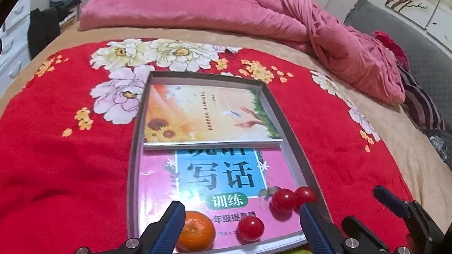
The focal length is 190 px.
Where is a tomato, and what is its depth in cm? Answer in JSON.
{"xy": [250, 229], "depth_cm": 18.7}
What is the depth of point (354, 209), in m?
0.270
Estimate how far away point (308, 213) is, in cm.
10.3
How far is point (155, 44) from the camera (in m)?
0.376
